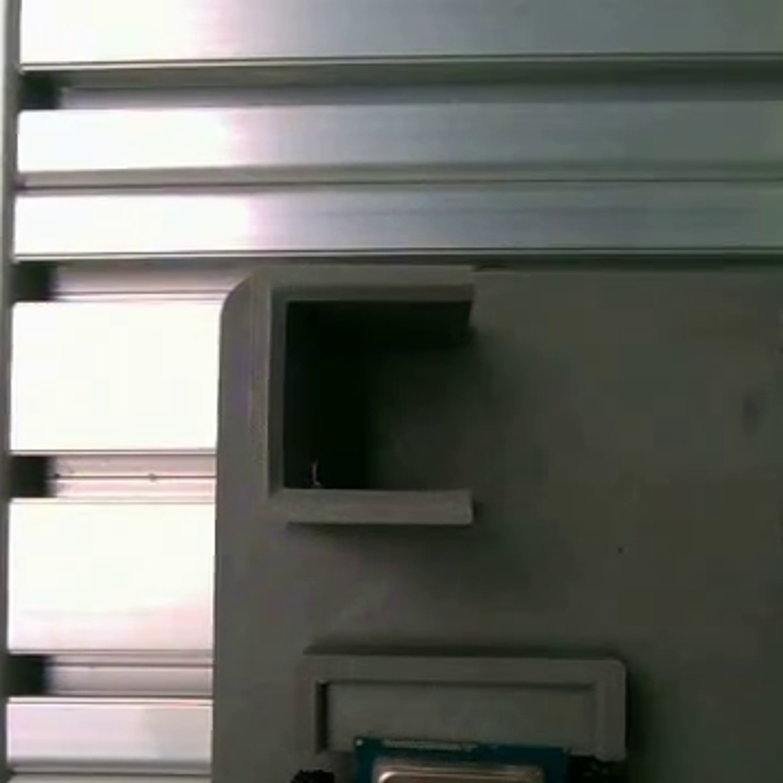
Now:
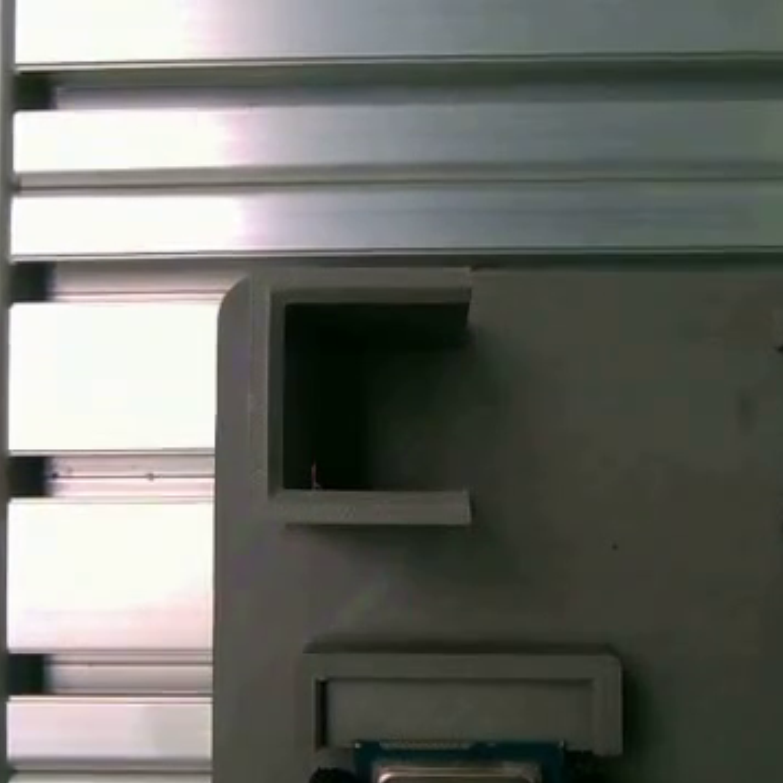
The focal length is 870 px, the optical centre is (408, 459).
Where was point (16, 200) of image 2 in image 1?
[20, 200]
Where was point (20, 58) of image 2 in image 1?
[25, 57]
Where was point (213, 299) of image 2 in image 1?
[216, 298]
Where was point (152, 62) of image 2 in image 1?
[156, 62]
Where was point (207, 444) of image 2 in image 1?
[209, 444]
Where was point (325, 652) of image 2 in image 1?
[326, 654]
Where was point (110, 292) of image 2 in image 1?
[113, 292]
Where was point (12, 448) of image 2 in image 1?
[14, 448]
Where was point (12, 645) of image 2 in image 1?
[12, 646]
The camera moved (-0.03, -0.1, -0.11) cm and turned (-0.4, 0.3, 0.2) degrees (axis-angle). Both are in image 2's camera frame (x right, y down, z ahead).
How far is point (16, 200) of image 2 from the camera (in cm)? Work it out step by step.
Same point in image 1: (20, 200)
Lens distortion: small
Without the rotation = (20, 200) rotated by (0.4, -0.3, -0.2) degrees = (13, 194)
Shift in y = 194 - 200 = -6 px, too small to triangulate
Depth: about 17.8 cm
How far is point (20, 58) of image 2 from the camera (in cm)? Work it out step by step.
Same point in image 1: (25, 57)
Lens distortion: small
Without the rotation = (25, 57) rotated by (0.4, -0.3, -0.2) degrees = (17, 50)
Shift in y = 50 - 58 = -8 px, too small to triangulate
Depth: about 17.9 cm
